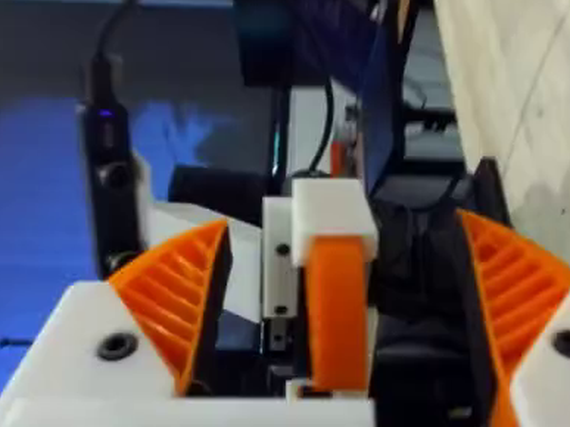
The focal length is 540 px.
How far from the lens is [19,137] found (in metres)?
2.810

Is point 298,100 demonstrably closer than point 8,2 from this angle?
Yes

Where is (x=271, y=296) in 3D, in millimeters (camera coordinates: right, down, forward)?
(-7, 45, 294)

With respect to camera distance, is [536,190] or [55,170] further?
[55,170]

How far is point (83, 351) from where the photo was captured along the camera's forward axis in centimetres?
15.0

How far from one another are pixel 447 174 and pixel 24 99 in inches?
86.08

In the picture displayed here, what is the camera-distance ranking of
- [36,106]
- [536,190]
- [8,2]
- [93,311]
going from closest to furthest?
[93,311] → [536,190] → [36,106] → [8,2]

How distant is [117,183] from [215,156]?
232.8 cm

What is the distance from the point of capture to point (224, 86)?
2836mm

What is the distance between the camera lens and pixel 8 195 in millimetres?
2675

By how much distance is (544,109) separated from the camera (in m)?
0.376

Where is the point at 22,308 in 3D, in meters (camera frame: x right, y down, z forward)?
(-1.136, 0.413, 2.454)

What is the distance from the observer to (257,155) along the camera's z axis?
263.3cm

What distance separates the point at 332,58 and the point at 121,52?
210.2 centimetres

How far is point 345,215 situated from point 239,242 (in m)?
0.106

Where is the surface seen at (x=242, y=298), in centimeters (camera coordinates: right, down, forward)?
(-2.5, 5.1, 32.8)

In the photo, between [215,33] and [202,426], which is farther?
[215,33]

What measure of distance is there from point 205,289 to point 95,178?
19.0 centimetres

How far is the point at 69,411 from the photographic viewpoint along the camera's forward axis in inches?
5.16

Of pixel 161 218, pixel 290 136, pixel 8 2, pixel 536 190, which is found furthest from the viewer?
pixel 8 2

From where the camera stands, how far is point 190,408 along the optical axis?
0.418 ft

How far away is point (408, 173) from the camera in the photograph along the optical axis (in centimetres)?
234.3

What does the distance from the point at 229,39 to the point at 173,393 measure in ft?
9.998
